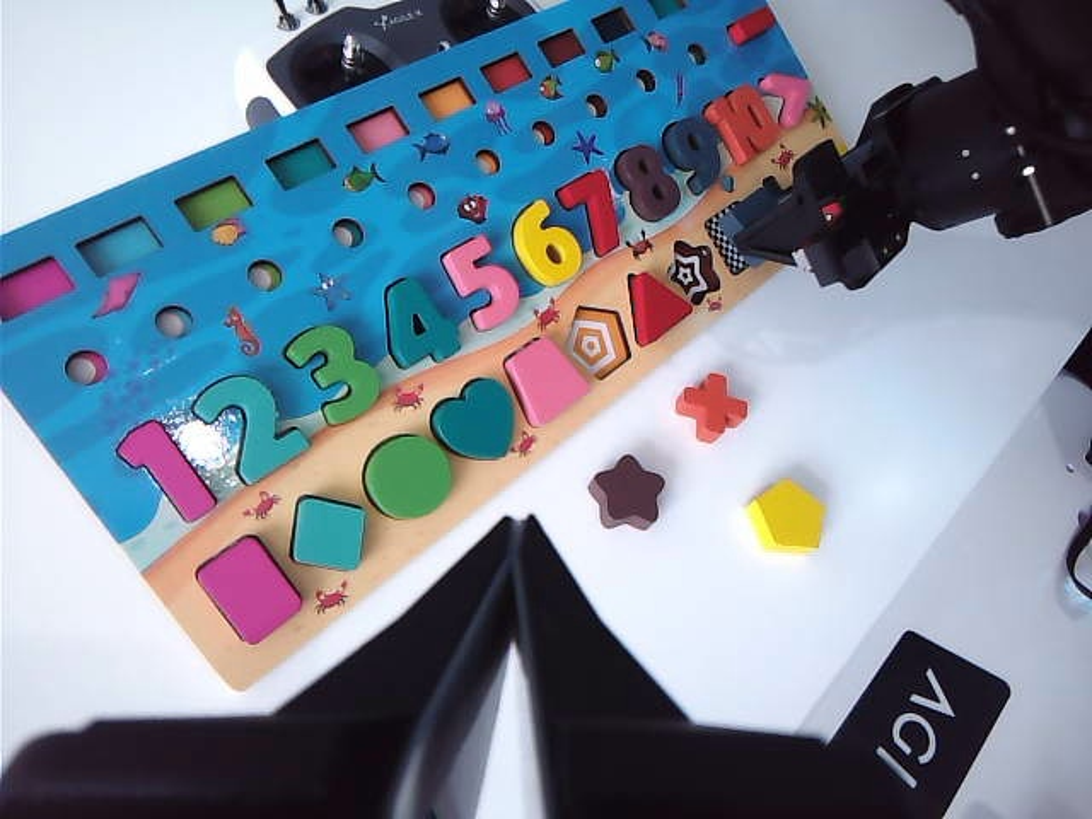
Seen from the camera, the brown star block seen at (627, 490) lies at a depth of 34.9 cm.
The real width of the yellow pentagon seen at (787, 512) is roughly 3.6 cm.
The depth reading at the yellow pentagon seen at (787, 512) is 36.9 cm.
